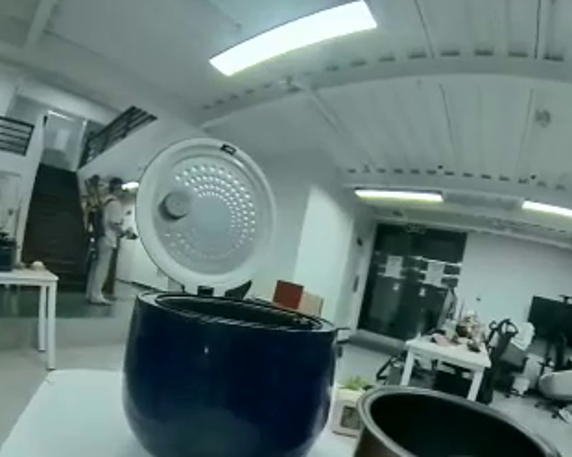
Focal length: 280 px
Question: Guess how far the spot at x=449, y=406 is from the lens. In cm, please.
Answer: 28.1 centimetres

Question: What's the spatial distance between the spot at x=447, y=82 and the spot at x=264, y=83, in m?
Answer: 1.684 metres

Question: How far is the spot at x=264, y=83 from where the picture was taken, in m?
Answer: 2.893 metres

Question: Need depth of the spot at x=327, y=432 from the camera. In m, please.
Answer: 0.395 metres

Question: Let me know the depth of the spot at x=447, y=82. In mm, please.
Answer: 1969 millimetres

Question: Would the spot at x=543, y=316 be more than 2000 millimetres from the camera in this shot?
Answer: Yes

